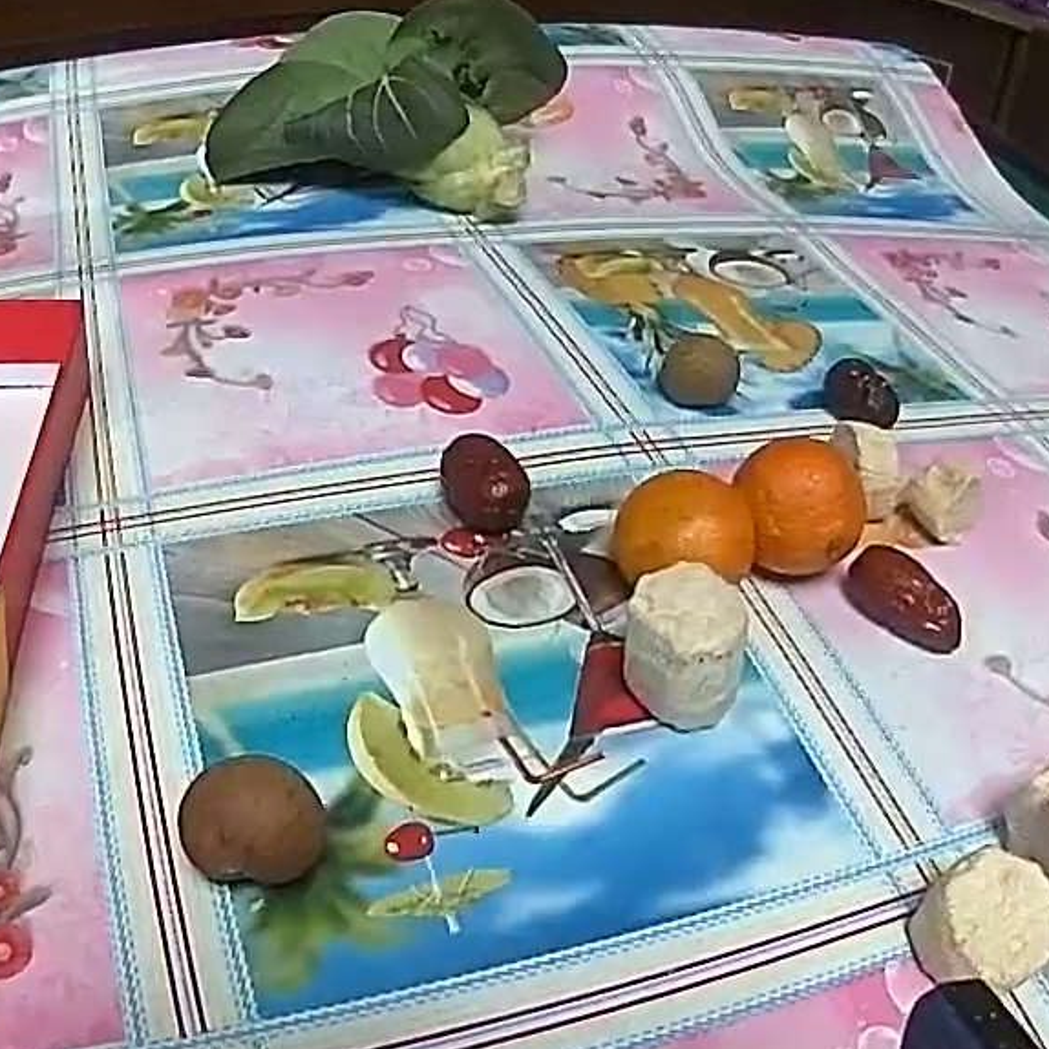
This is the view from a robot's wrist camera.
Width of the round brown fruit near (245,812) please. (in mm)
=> about 24 millimeters
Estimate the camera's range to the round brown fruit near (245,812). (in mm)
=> about 179 millimeters
